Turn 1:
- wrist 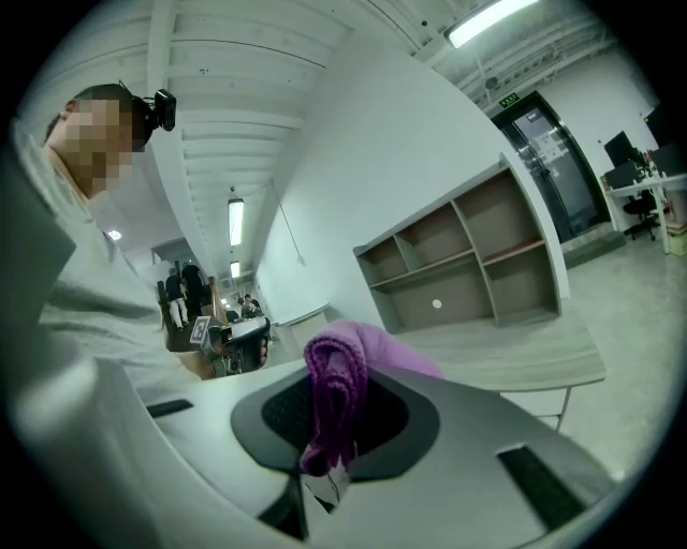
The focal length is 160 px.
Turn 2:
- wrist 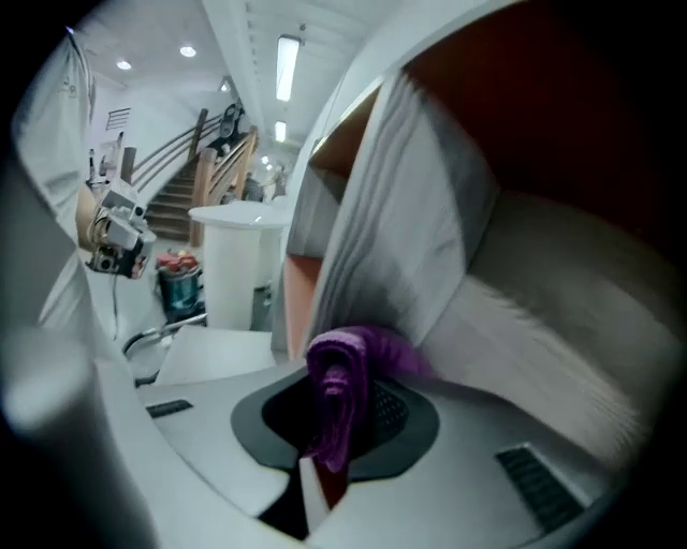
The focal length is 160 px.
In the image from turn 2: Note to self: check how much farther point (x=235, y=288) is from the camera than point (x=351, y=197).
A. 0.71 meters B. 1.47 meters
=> A
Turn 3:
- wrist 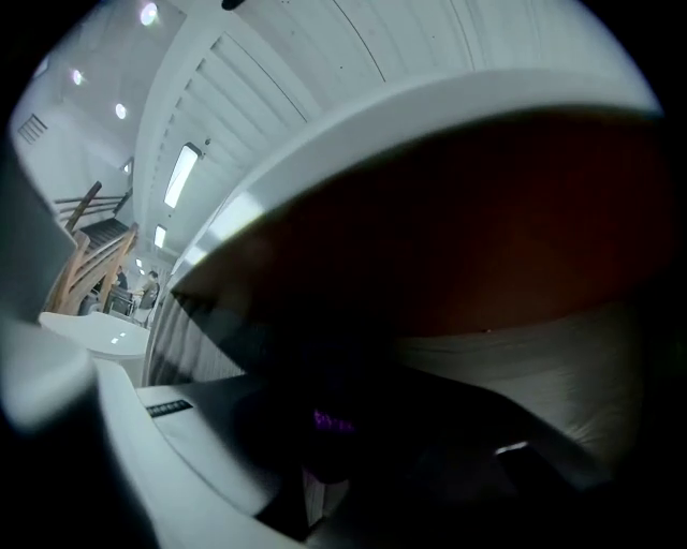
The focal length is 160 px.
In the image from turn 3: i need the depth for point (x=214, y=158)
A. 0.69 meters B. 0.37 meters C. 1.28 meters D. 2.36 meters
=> C
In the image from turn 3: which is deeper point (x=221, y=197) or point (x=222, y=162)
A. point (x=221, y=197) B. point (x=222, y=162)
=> A
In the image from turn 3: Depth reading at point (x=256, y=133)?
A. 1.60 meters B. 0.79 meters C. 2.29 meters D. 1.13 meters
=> D
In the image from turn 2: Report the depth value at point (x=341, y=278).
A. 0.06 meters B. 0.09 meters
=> B
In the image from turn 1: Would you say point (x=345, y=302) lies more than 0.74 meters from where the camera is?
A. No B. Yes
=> B
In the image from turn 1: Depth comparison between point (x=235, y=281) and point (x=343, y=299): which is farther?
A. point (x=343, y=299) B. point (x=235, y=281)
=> B
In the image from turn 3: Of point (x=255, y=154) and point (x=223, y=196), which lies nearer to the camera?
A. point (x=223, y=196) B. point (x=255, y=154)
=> B
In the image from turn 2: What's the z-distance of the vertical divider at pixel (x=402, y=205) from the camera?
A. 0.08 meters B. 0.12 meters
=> A
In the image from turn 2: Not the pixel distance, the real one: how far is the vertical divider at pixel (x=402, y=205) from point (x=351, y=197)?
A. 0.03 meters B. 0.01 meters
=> A
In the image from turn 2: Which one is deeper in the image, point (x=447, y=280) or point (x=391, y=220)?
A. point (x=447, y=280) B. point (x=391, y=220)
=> A
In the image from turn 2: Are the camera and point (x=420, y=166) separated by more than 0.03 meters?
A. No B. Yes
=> B
